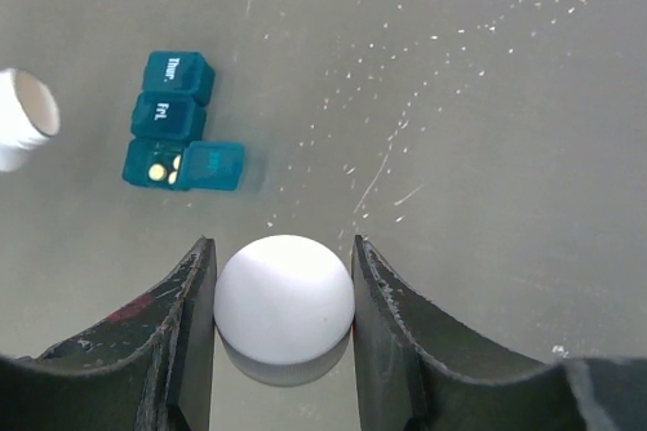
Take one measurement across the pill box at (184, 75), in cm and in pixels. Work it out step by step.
True size ≈ 4.3 cm
Opposite edges: (148, 65), (214, 83)
Apparent size = √((214 − 148)² + (83 − 65)²) = 68 px
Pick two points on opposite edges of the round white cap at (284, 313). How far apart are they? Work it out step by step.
True size ≈ 4.0 cm
Opposite edges: (284, 235), (284, 385)
Apparent size = 385 − 235 = 150 px
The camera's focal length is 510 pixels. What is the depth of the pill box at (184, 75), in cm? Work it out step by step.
Distance from the camera = focal length × true size ÷ apparent size = 510 × 4.3 ÷ 68 = 32.2 cm
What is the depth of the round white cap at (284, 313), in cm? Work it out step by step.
Distance from the camera = focal length × true size ÷ apparent size = 510 × 4.0 ÷ 150 = 13.6 cm
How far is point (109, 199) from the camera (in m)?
0.334
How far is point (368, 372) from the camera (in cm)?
10.5
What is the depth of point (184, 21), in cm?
35.4
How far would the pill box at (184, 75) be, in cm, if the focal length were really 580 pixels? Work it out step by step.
Distance from the camera = focal length × true size ÷ apparent size = 580 × 4.3 ÷ 68 = 36.7 cm
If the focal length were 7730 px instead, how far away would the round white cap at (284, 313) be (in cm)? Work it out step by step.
Distance from the camera = focal length × true size ÷ apparent size = 7730 × 4.0 ÷ 150 = 206.1 cm
